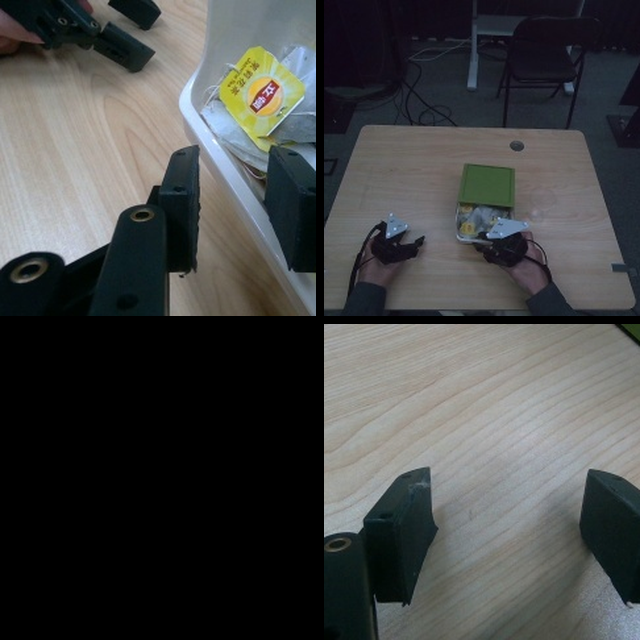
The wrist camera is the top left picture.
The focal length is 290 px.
(1) Please determine how far apart the yellow tag at 262,92 and point 190,190 are. I need it in centimeters.
Solution: Around 6.6 cm, point to point.
(2) Between point 190,190 and the yellow tag at 262,92, which is at greater depth?
Solution: The more distant is the yellow tag at 262,92.
(3) Estimate the real-world distance between point 181,182 and point 307,39. I need it in centimeters.
Solution: I'd say 11.2 cm.
(4) From where this photo was taken, how far away is point 86,223 (centimeters)?
Solution: The depth is 17.1 cm.
